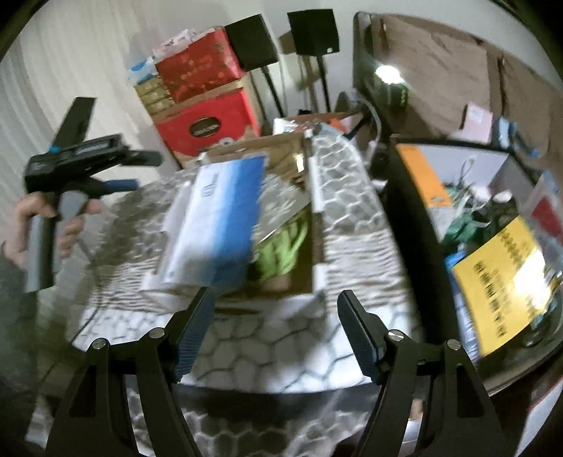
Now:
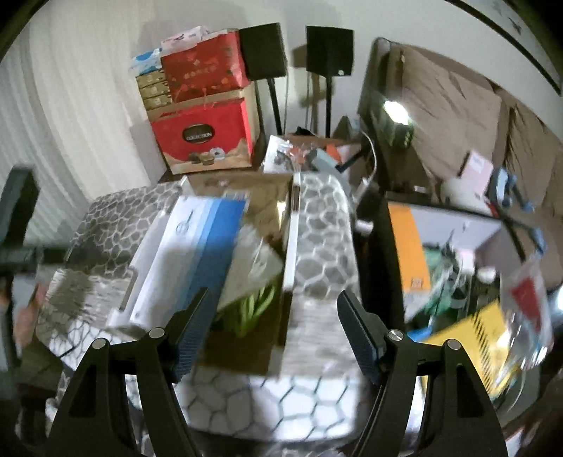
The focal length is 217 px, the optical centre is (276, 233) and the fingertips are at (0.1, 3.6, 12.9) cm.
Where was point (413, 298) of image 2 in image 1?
[439, 215]
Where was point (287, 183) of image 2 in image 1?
[299, 139]
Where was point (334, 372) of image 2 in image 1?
[378, 302]
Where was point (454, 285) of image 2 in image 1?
[474, 209]
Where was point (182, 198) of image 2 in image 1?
[203, 167]
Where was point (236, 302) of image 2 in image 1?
[271, 241]
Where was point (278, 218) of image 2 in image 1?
[297, 166]
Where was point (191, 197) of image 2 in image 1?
[212, 164]
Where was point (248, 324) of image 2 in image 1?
[287, 260]
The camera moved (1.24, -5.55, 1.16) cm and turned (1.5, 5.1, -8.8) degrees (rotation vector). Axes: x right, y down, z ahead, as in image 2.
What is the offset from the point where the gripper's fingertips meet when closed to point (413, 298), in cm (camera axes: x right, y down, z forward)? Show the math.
In image 1: (439, 215)
Lens distortion: too large to triangulate
Depth ~ 17.9 cm
Right of the camera ~ 13.7 cm
Down from the camera ~ 6.5 cm
From the fingertips = (right, down, depth) - fingertips = (13.7, 6.5, 17.9) - (0.1, 3.6, 12.9) = (13.6, 2.9, 5.0) cm
If I closed now, would that point be between the fingertips? no
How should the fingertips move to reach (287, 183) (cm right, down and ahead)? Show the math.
In image 1: (299, 139)
Lens distortion: too large to triangulate
Depth ~ 29.3 cm
Right of the camera ~ 1.5 cm
Down from the camera ~ -7.0 cm
From the fingertips = (right, down, depth) - fingertips = (1.5, -7.0, 29.3) - (0.1, 3.6, 12.9) = (1.4, -10.6, 16.4) cm
If I closed now, would that point be between the fingertips? no
